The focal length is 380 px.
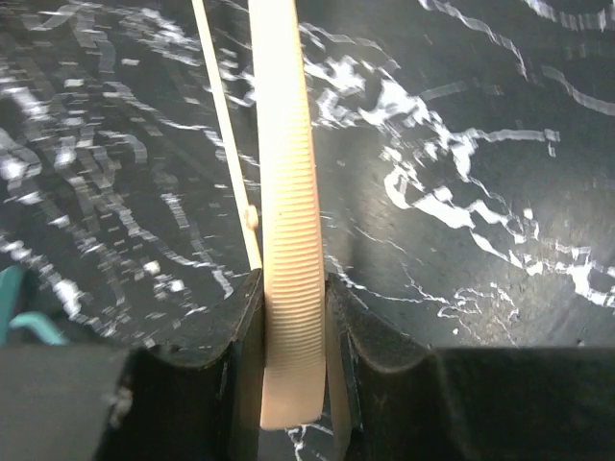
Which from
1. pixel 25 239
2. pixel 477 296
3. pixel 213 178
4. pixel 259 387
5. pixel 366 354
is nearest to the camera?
pixel 366 354

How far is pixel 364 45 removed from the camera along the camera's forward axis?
0.740 ft

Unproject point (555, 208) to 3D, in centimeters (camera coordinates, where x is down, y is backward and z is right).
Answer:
(-1.2, -19.2, 13.1)

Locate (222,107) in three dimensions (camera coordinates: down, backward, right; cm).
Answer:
(-8.2, -24.3, -5.1)

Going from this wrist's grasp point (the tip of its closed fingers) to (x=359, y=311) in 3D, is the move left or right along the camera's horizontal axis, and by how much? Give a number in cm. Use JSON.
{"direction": "right", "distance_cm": 1.8}

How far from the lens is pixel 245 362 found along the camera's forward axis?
0.09 metres

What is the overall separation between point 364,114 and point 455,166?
60mm

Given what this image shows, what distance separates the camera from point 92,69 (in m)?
0.27

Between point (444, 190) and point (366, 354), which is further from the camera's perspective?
point (444, 190)

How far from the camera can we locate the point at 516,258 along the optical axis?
0.19 meters

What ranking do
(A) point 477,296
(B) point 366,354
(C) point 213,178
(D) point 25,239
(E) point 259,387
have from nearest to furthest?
(B) point 366,354 < (E) point 259,387 < (A) point 477,296 < (C) point 213,178 < (D) point 25,239

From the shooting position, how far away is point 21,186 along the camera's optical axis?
0.28m

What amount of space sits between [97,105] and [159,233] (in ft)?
0.36

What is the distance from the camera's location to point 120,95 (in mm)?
265

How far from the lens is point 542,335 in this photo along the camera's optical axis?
187 mm

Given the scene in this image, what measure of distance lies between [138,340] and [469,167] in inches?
8.89

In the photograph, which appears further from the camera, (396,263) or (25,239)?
(25,239)

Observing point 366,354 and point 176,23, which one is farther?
point 176,23

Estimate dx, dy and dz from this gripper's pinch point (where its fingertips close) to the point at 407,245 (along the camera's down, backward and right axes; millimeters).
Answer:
(-12, -58, 61)

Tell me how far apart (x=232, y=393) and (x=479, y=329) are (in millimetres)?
164

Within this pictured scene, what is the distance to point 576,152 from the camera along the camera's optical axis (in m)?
0.19

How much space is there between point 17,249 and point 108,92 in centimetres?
13.3

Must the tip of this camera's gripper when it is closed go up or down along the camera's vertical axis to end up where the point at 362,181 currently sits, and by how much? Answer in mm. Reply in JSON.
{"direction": "up", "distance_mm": 49}

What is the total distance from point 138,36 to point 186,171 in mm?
111

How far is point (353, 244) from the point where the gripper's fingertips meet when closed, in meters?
0.07

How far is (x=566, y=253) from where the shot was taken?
0.19m

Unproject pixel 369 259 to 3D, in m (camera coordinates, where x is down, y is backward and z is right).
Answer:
(0.015, -0.212, 0.039)
